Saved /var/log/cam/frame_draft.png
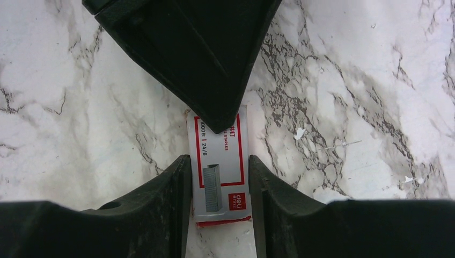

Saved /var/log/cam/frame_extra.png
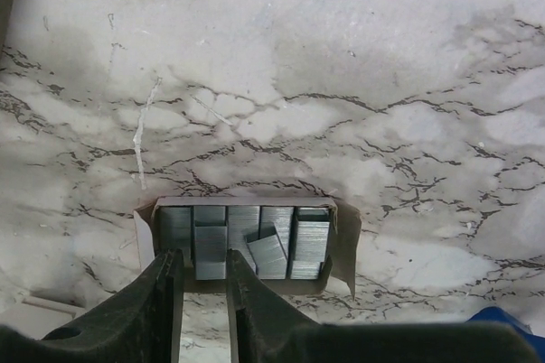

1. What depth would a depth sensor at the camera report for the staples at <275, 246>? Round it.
~15cm
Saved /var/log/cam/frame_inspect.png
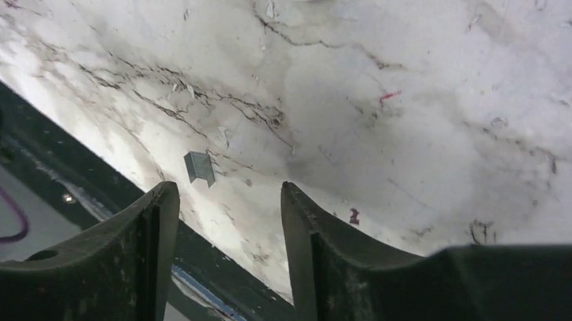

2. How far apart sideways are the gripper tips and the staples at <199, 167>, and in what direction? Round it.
left 2cm
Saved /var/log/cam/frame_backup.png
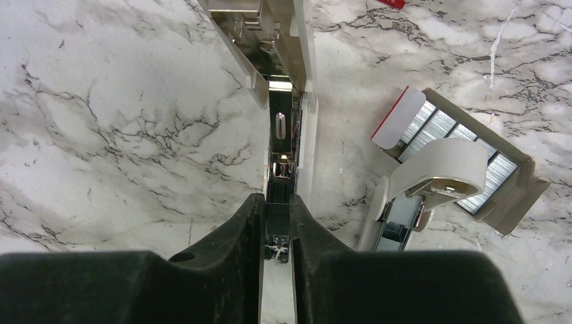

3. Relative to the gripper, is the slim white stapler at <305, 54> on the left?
no
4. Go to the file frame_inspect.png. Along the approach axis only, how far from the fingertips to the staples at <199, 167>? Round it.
~3cm
